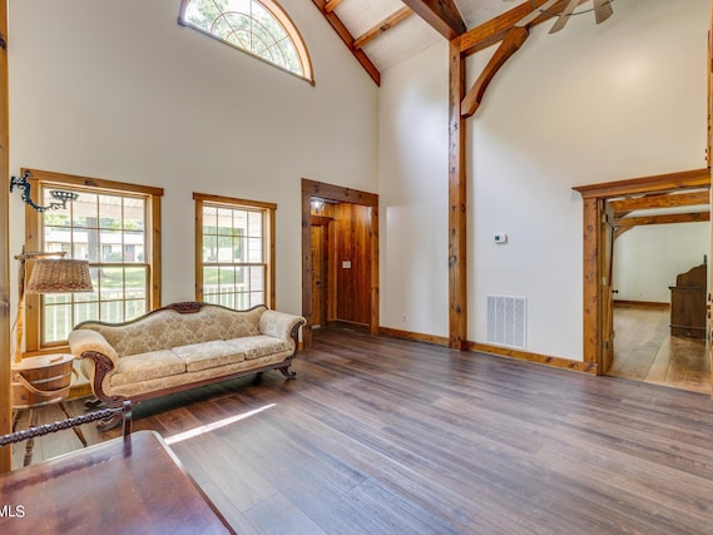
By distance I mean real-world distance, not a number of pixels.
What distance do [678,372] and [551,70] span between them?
3959 millimetres

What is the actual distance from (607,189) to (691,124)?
0.90 metres

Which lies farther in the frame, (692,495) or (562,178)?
(562,178)

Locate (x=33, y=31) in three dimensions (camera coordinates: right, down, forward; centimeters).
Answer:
(-285, -208, 317)

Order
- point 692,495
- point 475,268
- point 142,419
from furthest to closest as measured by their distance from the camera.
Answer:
point 475,268
point 142,419
point 692,495

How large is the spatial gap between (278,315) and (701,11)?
5421 mm

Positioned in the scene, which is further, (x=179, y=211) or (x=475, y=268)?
(x=475, y=268)

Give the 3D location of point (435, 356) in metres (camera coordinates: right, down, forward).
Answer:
(1.10, 1.24, 4.91)

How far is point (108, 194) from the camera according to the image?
12.1 ft

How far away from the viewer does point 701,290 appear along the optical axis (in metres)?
5.96

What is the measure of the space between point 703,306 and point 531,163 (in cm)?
429

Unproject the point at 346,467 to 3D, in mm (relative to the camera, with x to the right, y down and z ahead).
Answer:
(-62, 1290, 2284)

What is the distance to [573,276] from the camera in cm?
428

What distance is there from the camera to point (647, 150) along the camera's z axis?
12.4 ft

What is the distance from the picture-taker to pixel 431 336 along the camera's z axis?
5.68m

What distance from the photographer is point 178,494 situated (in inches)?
41.0

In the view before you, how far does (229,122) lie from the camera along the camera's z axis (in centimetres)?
449

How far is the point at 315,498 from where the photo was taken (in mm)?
2001

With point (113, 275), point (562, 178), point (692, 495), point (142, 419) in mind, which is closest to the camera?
point (692, 495)

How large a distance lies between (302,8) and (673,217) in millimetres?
7593

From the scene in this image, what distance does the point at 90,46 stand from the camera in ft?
11.4

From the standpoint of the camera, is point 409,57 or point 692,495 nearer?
point 692,495

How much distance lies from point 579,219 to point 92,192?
535 centimetres
